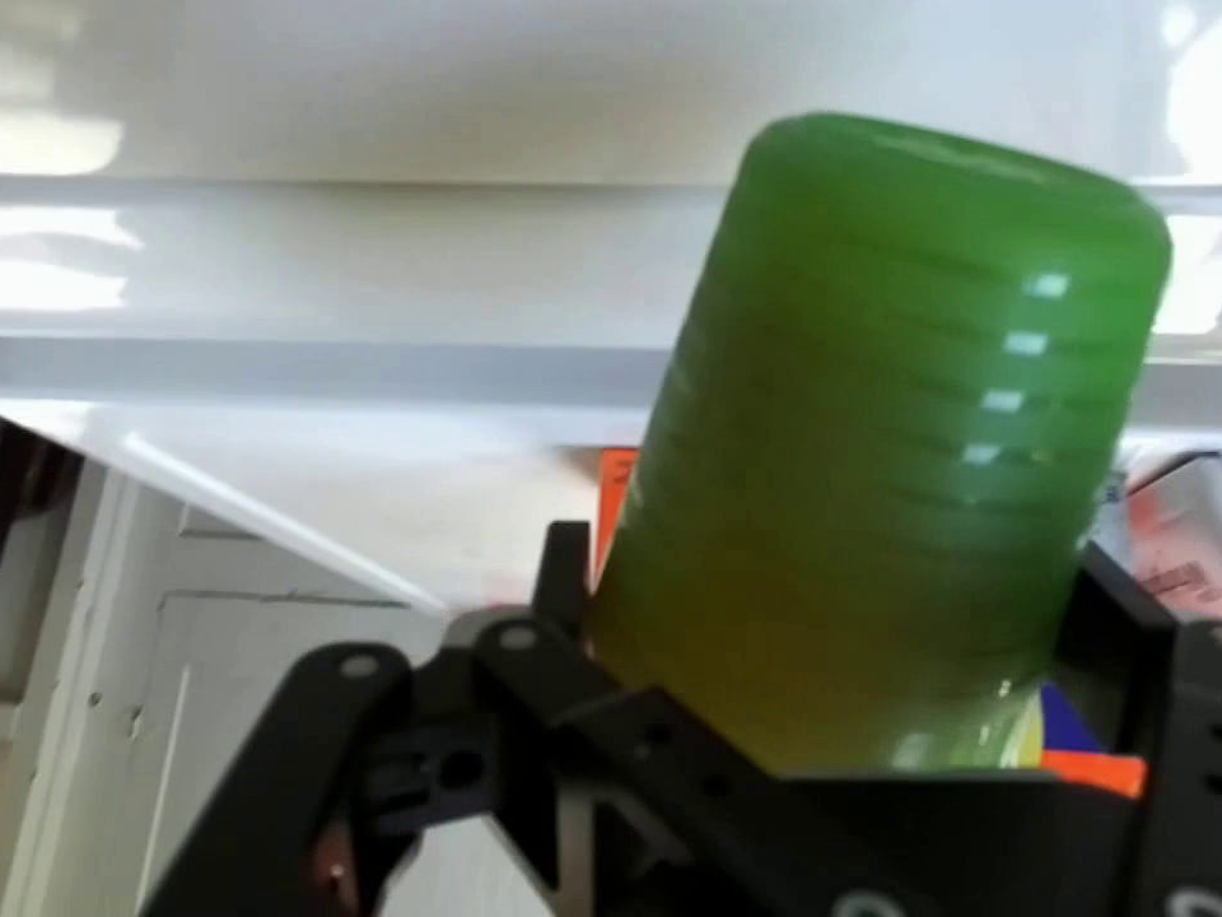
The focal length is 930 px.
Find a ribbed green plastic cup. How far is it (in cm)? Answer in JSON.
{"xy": [892, 409], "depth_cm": 12.3}
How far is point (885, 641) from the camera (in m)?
0.130
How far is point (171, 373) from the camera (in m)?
0.392
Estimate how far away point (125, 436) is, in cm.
44.8
